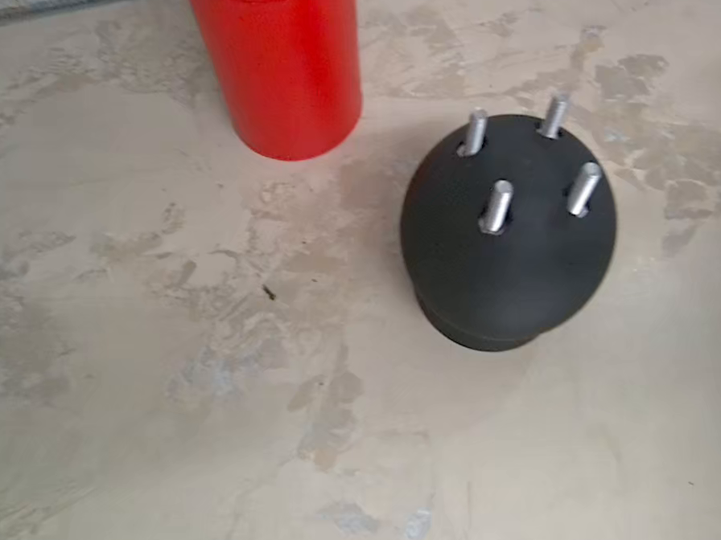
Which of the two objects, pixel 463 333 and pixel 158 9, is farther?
pixel 158 9

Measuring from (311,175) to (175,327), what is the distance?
0.460ft

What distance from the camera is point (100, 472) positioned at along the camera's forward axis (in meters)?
0.32

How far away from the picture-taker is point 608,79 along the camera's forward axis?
0.43 metres

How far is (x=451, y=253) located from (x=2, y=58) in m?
0.44

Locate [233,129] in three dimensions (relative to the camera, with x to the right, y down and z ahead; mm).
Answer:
(-98, -102, 426)

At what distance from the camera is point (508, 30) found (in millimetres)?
459

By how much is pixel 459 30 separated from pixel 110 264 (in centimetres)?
32.8

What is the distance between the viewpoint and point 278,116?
0.37 meters

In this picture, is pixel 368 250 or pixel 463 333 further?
pixel 368 250

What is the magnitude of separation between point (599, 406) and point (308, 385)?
17.7 centimetres

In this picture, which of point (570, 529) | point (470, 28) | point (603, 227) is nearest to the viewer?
point (603, 227)

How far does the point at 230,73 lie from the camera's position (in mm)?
352

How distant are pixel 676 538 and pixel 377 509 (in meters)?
0.16

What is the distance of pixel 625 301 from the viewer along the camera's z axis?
349 mm

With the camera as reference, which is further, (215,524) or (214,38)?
(214,38)

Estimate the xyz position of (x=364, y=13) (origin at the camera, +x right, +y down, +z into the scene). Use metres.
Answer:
(0.003, -0.209, 0.477)

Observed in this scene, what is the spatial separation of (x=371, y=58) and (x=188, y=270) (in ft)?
0.73

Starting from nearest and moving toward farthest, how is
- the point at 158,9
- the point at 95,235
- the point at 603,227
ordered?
the point at 603,227
the point at 95,235
the point at 158,9

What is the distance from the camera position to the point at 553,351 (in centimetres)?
33.7

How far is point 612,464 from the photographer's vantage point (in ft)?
1.00

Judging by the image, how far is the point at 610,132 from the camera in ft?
1.34

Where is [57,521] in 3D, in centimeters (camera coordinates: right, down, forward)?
(-17.2, 13.5, 30.7)
